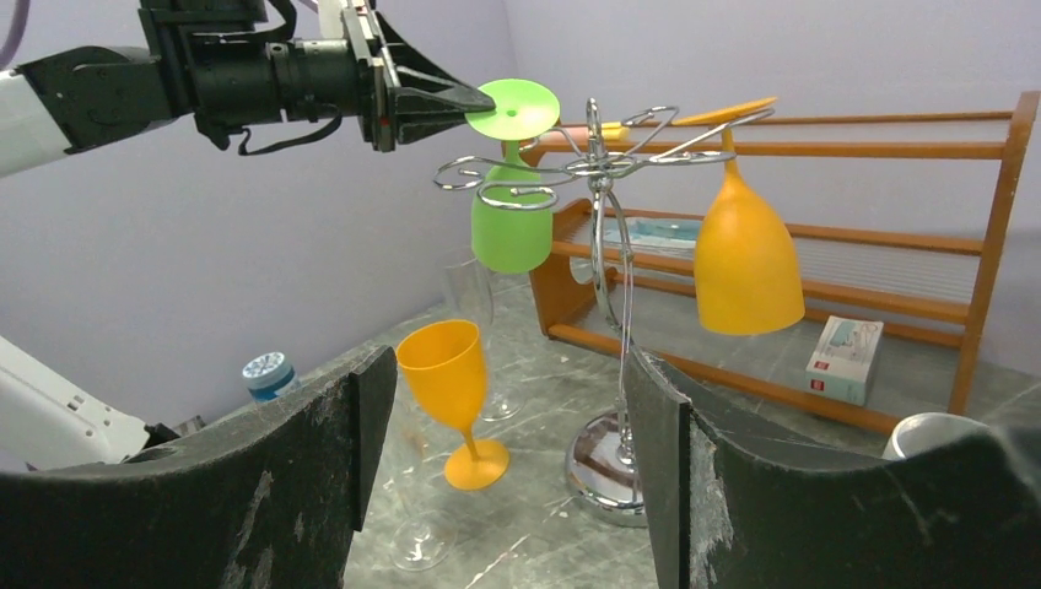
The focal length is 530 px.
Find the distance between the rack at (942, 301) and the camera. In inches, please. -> It's roughly 17.3in from the lens.
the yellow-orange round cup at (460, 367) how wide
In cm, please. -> That'd be about 7.4cm.
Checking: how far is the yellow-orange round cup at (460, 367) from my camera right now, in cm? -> I'd say 49.8cm.
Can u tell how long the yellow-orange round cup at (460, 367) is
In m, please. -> Probably 0.107m.
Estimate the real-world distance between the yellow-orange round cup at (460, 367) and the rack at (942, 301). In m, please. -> My estimate is 0.418m.
